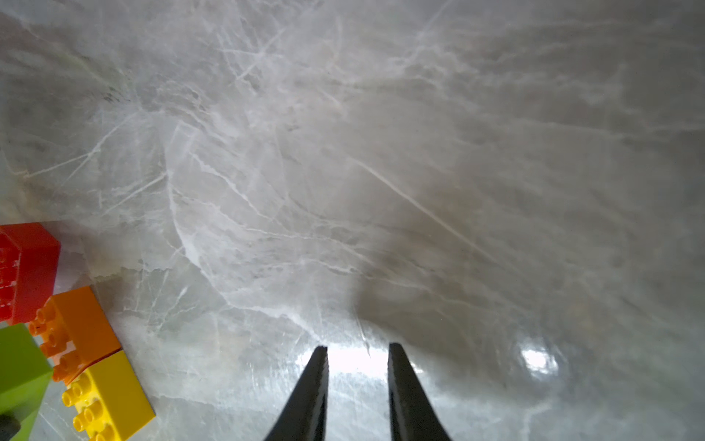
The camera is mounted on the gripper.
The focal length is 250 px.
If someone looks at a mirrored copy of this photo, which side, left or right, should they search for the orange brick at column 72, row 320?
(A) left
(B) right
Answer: B
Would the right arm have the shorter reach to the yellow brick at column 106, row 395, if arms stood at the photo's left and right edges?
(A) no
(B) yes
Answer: A
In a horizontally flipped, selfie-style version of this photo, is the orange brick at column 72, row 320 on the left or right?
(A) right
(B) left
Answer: A
